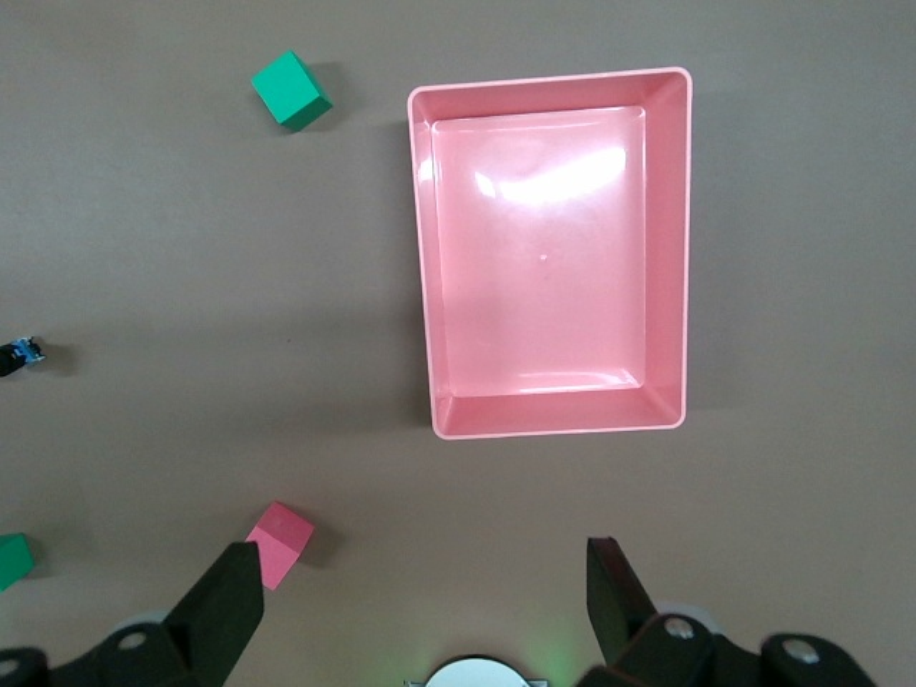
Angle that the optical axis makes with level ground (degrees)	77
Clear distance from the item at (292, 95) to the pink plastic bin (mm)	88
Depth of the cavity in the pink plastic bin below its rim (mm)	89
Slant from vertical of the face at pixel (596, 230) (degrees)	89
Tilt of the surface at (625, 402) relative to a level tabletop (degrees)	85
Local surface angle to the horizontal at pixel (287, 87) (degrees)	2
